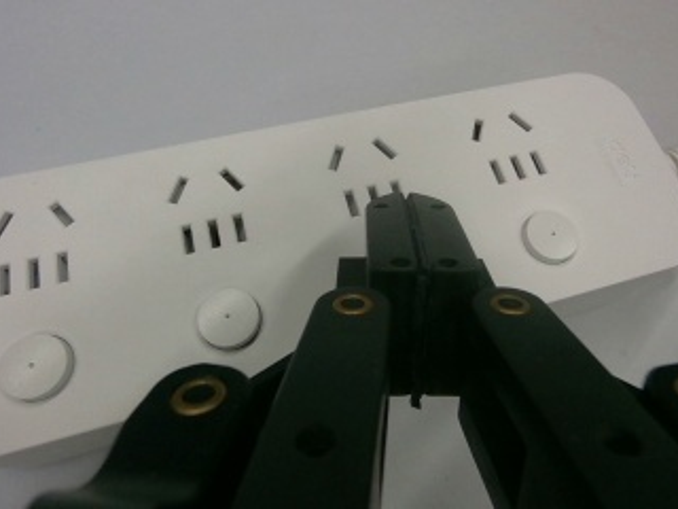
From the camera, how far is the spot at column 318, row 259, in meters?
0.117 meters.
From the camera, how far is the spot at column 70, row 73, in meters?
0.176 meters.
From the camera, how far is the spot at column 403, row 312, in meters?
0.082 meters.
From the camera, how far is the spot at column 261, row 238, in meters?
0.119 meters.
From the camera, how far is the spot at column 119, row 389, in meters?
0.105 meters.
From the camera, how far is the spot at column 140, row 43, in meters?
0.182 meters.
